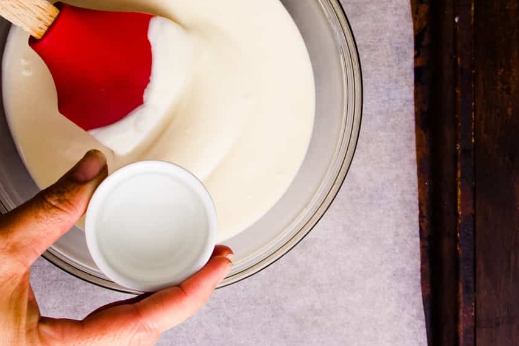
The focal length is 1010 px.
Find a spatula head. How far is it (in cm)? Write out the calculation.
Location: (97, 63)
Opposite edges: (87, 8), (108, 125)
Span in pixels = sqrt((108 - 87)^2 + (125 - 8)^2) = 119 px
Physical span ≈ 5.0 cm
Distance = focal length * physical span / span in pixels = 1010 * 5.0 / 119 = 42.4 cm
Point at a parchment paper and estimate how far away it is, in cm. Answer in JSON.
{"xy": [279, 333], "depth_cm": 48.1}
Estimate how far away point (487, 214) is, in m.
0.509
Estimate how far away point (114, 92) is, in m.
0.427
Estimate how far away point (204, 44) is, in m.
0.445
